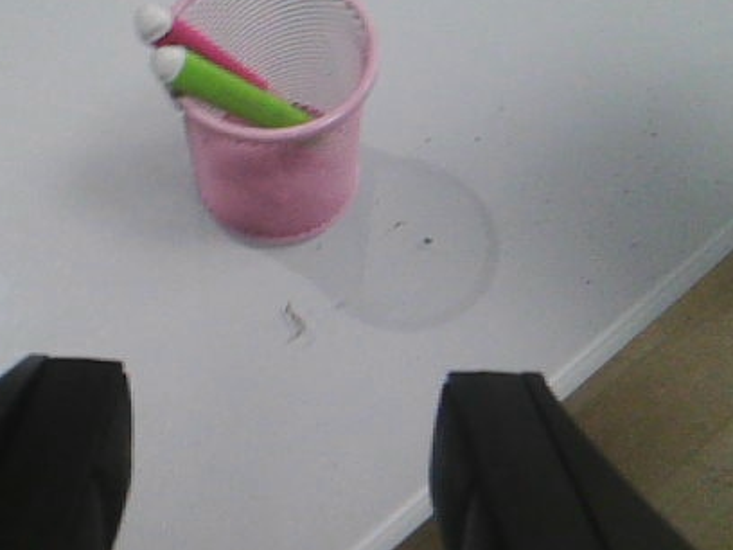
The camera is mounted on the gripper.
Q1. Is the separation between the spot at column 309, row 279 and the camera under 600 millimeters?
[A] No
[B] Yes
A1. [B] Yes

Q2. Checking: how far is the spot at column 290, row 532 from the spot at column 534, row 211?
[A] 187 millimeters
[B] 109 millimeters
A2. [A] 187 millimeters

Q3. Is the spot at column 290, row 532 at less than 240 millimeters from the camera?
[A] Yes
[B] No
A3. [B] No

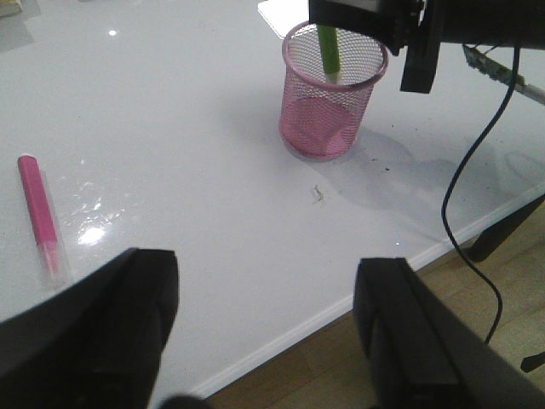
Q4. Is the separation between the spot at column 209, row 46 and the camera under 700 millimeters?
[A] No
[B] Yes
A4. [B] Yes

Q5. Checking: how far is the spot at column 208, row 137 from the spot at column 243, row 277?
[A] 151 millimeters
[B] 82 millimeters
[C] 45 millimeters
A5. [A] 151 millimeters

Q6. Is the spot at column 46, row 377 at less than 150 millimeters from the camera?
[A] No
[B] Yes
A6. [B] Yes

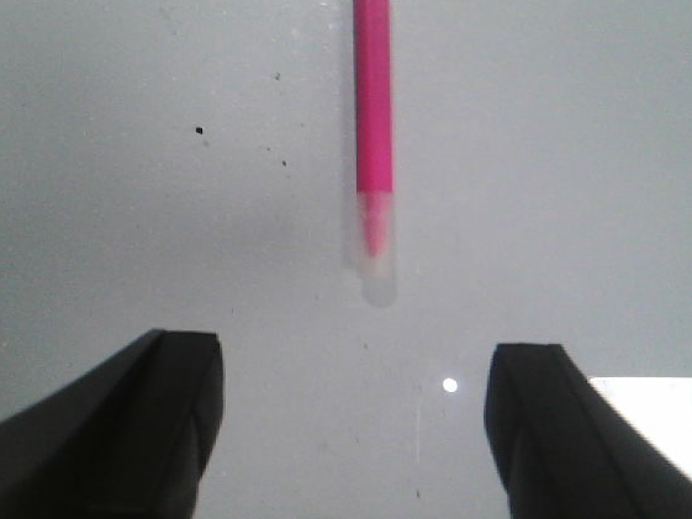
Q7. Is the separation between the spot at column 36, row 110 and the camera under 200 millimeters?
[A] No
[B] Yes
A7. [A] No

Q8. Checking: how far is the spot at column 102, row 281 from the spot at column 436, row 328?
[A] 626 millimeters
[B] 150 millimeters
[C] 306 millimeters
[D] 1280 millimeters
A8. [B] 150 millimeters

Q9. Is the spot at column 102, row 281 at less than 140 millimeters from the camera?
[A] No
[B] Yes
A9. [A] No

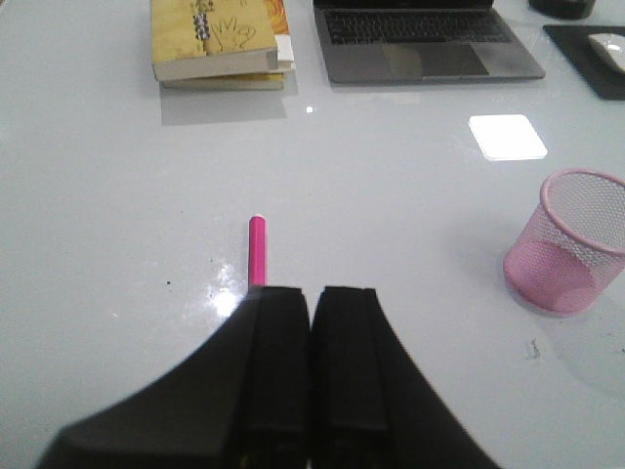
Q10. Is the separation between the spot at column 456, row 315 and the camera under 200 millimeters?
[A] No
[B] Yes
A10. [A] No

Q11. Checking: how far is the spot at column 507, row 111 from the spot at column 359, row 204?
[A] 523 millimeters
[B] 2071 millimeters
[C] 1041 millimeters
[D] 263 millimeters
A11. [D] 263 millimeters

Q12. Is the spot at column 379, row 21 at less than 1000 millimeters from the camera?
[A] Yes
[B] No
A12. [A] Yes

